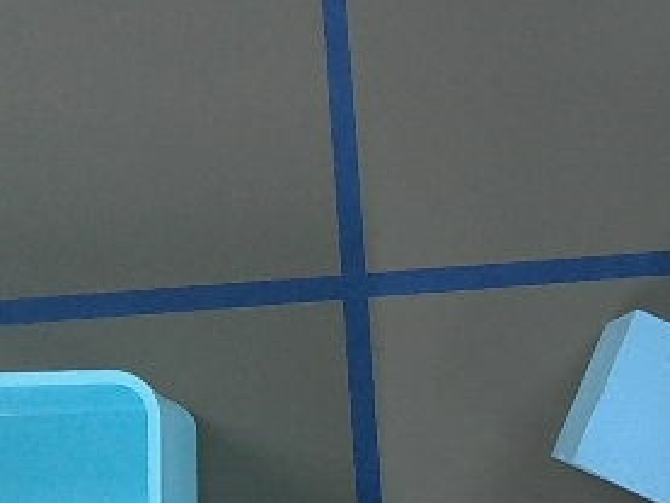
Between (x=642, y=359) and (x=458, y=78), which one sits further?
(x=458, y=78)

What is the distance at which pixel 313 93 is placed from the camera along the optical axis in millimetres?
471

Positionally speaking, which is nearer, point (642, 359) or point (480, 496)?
point (642, 359)

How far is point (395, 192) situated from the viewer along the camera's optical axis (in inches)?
18.23

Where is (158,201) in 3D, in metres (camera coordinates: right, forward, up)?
(-0.070, 0.471, 0.020)

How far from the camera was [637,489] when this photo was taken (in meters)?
0.38

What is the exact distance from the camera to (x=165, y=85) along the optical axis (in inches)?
18.76

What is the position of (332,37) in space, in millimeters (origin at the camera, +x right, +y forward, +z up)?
(0, 473, 89)

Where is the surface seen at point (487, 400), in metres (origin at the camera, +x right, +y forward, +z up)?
(0.061, 0.448, -0.060)

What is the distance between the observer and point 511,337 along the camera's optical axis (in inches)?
17.75

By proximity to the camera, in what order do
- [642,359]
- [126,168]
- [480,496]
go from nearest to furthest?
[642,359] < [480,496] < [126,168]

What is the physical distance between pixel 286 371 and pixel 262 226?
0.06 meters

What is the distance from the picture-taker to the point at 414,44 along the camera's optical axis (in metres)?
0.47

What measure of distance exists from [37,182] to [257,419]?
13.1 cm

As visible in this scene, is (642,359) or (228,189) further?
(228,189)

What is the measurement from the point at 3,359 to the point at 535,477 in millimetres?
216

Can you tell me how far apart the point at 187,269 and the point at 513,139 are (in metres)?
0.14

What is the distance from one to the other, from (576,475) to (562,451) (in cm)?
2.7

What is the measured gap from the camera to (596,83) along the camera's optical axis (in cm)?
46.1

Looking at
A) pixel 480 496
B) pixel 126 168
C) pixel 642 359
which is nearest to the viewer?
pixel 642 359

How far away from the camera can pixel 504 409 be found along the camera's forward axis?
1.467 feet

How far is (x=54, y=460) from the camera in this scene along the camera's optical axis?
0.46 metres

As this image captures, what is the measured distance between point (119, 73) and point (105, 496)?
0.559ft
